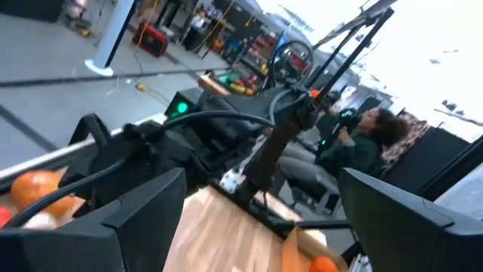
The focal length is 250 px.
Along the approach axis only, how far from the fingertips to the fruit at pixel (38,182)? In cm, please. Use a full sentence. The remaining forward travel before the fingers are even with the fruit at pixel (38,182) is 23.5 centimetres.
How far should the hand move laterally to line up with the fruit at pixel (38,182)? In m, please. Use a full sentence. I need to move sideways to line up with the fruit at pixel (38,182), and the move is 0.333 metres to the left.
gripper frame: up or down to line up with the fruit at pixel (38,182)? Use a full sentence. In the gripper frame, pointing straight at the fruit at pixel (38,182) requires the gripper to move down.
